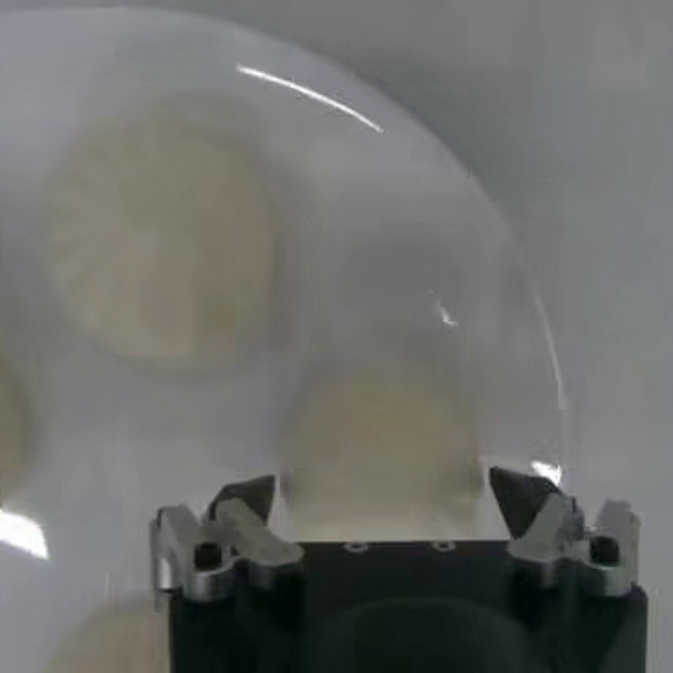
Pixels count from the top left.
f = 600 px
- Would you say the baozi is wider than 20 cm?
(1) No
(2) Yes
- 1
